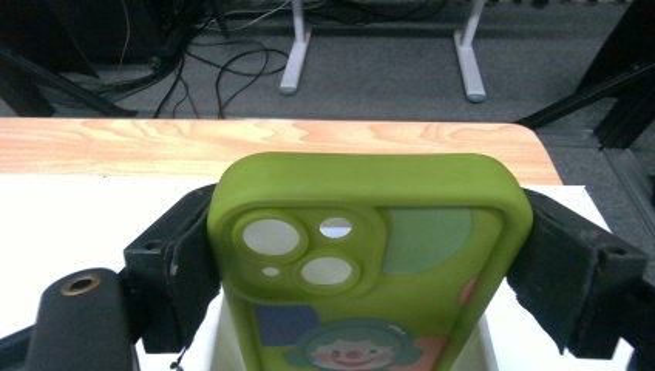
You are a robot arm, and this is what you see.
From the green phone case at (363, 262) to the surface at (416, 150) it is 0.27 m.
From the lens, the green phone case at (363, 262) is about 0.08 m away.
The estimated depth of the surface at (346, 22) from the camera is 1.76 m.
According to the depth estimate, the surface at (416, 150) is 0.33 m from the camera.
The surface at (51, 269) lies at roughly 0.24 m from the camera.
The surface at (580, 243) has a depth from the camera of 0.07 m.
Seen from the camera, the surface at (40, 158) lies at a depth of 0.34 m.
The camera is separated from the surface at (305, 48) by 1.55 m.
